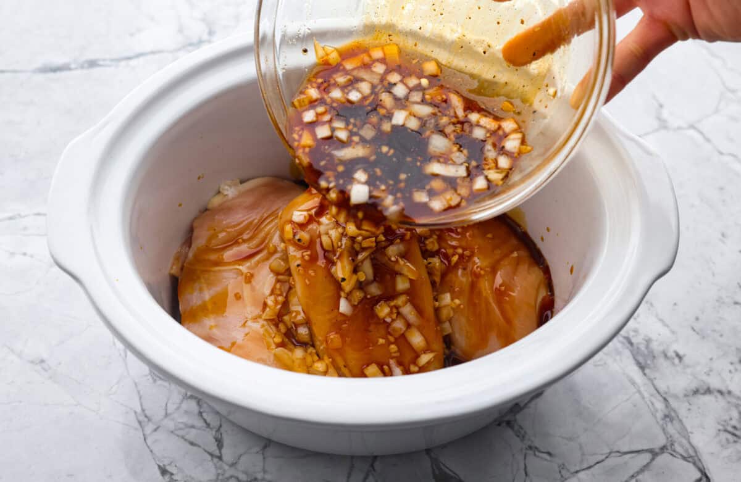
Query: If I'm looking through this camera, how far away is the raw chicken breast at pixel (237, 270)? Answer in cm.
Result: 67.9 centimeters, roughly.
Query: How far apart are the crock pot handle at pixel (656, 205) and the raw chicken breast at pixel (237, 270) in real space, point to point? Answer in cm.
Result: It's about 24.3 centimeters.
Query: What depth does the camera see the crock pot handle at pixel (656, 205) at? Answer in cm.
Result: It's 60.2 centimeters away.
